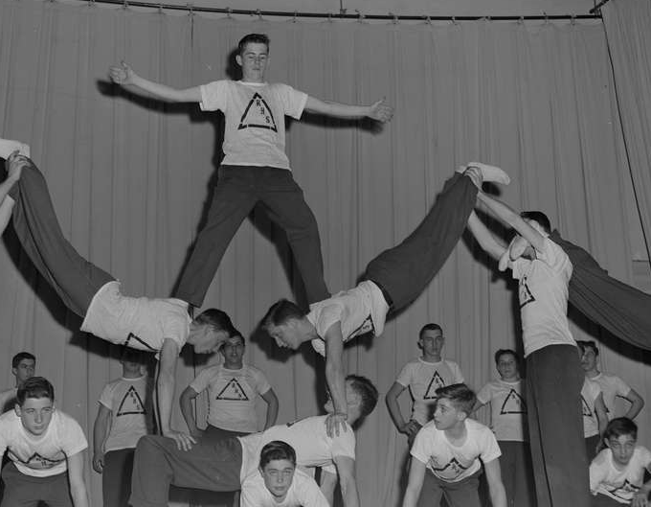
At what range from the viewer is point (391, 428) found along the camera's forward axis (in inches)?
265

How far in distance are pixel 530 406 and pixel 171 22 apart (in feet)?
13.8

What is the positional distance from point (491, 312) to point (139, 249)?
104 inches

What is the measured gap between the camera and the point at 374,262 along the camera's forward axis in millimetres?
4671

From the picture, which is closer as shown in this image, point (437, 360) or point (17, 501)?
point (17, 501)

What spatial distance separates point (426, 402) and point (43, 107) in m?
3.36

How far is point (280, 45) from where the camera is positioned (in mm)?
7154

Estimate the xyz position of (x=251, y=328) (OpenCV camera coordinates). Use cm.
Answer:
(-53, 53, 672)

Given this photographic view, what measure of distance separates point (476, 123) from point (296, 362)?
232 cm

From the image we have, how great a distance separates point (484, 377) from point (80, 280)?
3.51 metres

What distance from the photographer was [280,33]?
718cm

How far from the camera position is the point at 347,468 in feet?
13.6

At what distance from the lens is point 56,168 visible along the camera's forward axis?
6.60 metres

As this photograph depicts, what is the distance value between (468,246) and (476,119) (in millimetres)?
994

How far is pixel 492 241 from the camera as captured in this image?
4.79 metres

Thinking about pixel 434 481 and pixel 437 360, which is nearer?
pixel 434 481

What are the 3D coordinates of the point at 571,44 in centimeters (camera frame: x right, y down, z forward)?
(194, -164, 756)

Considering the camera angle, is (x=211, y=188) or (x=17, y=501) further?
(x=211, y=188)

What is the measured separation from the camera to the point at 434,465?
4.56 m

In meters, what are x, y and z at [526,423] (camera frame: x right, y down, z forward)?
(1.28, 1.08, 6.04)

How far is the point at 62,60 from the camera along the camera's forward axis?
676 centimetres
